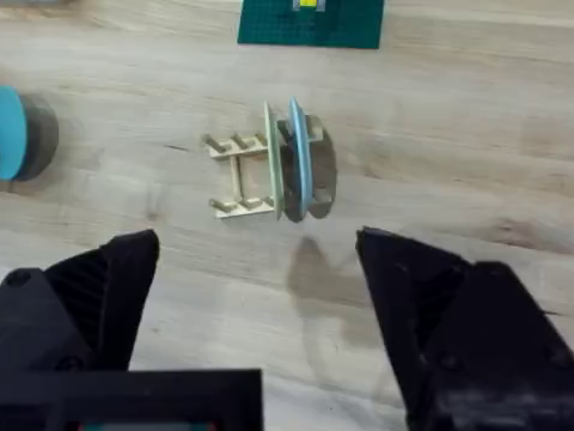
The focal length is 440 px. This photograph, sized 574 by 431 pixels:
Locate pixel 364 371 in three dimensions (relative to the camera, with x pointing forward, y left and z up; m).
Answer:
(0.455, -0.078, -0.159)

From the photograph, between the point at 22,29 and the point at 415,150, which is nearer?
the point at 415,150

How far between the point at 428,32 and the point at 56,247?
0.49 metres

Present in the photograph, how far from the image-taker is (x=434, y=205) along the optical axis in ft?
1.51

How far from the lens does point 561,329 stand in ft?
1.42

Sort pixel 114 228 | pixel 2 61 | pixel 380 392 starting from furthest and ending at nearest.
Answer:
pixel 2 61, pixel 114 228, pixel 380 392

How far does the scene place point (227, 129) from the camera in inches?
19.61

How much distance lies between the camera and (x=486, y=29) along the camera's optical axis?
1.539 ft

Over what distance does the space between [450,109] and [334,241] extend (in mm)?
182

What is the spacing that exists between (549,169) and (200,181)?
36.0cm

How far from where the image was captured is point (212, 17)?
1.686 ft

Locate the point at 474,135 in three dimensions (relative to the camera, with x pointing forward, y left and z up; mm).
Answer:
(460, -190, 81)

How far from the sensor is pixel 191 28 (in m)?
0.52

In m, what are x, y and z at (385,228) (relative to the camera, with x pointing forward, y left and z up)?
(0.464, -0.102, -0.013)

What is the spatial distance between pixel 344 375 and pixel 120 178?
33.6cm

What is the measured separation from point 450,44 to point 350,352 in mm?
339

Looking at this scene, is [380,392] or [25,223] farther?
[25,223]

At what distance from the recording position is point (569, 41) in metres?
0.46

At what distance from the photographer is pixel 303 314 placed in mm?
468

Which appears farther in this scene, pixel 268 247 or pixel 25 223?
pixel 25 223

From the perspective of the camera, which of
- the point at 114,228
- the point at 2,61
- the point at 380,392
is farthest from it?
the point at 2,61

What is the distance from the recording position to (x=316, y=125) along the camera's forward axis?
1.588 feet

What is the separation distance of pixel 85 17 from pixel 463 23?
0.45 meters
